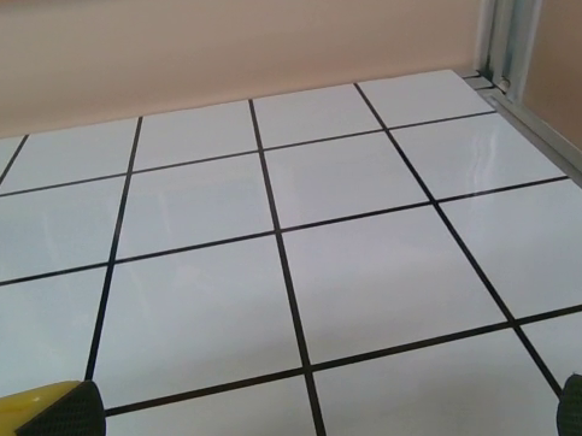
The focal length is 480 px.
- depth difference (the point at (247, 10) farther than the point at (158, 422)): 0.234 metres
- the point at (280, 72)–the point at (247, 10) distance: 0.065 metres
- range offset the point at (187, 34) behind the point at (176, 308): 0.189 metres
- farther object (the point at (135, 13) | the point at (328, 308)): The point at (135, 13)
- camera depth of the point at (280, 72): 0.473 metres
